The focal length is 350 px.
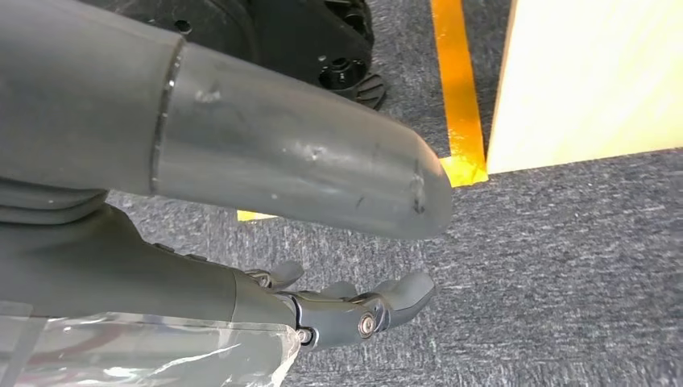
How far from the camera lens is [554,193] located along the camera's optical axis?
66.4cm

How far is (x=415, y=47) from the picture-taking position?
848 millimetres

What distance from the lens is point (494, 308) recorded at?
651 millimetres

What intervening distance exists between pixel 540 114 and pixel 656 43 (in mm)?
140

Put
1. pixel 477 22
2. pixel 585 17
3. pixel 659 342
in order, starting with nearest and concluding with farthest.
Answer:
1. pixel 585 17
2. pixel 659 342
3. pixel 477 22

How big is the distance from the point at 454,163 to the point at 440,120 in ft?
0.35

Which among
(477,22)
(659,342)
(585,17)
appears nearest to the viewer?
(585,17)

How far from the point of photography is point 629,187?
0.63m

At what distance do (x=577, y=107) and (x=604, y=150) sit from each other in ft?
0.76

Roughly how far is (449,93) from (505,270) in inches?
15.79

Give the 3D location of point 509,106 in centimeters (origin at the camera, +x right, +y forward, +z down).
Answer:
(21.3, 43.5, -11.5)

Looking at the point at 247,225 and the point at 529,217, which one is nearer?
the point at 529,217

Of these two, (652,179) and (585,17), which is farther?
(652,179)

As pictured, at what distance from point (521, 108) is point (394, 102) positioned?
419mm

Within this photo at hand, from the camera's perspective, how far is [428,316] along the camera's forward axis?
689mm

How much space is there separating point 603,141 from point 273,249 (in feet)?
2.27

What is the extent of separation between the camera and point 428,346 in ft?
2.21

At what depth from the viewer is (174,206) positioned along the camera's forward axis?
96.0 cm

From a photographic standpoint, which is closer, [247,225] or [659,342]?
[659,342]

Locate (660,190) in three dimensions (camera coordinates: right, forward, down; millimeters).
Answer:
(570, 611, -13)

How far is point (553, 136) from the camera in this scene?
0.54 m

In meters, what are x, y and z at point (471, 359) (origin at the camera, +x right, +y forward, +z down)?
(0.245, 0.642, 0.302)

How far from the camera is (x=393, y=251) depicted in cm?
74.3
